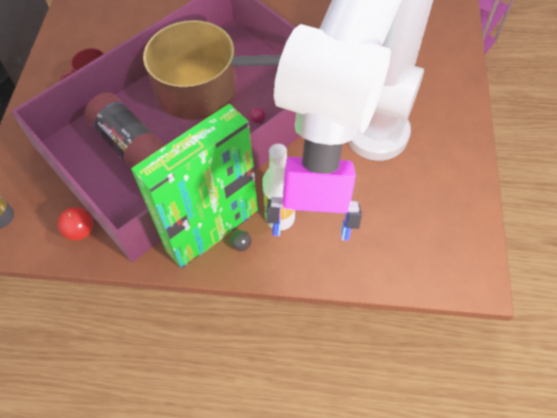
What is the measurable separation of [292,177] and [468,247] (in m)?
0.526

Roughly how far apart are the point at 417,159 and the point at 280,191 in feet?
1.212

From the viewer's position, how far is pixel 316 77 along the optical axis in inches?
26.59

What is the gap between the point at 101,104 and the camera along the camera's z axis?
1.229 m

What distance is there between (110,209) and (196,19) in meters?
0.522

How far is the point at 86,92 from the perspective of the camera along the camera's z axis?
129.0 centimetres

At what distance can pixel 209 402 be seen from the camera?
1.611 m

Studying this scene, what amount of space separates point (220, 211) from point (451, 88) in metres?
0.646

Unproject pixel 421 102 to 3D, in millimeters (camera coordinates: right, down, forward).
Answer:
(328, -244, 1330)

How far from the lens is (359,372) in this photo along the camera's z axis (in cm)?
164.9

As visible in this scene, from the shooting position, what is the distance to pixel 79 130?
1305 mm

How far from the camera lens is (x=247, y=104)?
4.377 ft

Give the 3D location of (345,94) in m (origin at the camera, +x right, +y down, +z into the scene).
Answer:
(0.078, -0.134, 0.671)

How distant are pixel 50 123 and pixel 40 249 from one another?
0.992 feet

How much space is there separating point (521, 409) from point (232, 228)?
3.341ft

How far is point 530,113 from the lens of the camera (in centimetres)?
211.4

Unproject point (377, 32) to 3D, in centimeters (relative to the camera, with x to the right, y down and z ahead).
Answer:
(12.0, -21.3, 69.9)

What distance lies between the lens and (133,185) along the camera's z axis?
4.020ft
